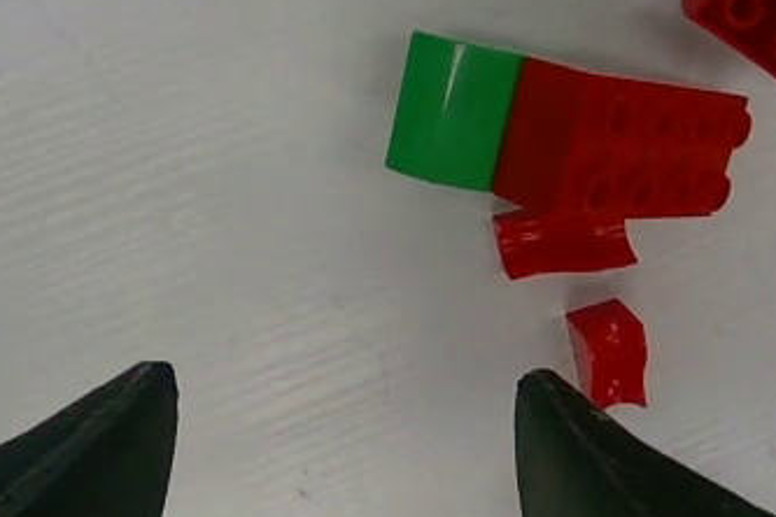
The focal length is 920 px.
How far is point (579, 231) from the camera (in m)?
0.23
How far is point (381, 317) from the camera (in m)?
0.25
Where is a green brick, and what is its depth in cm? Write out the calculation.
Location: (457, 94)
Edges: (437, 183), (468, 45)
Size in pixels = sqrt((468 - 437)^2 + (183 - 45)^2) = 141 px
Actual size ≈ 3.1 cm
Distance from the camera = focal length * actual size / size in pixels = 920 * 3.1 / 141 = 20.2 cm
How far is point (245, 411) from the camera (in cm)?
25.2
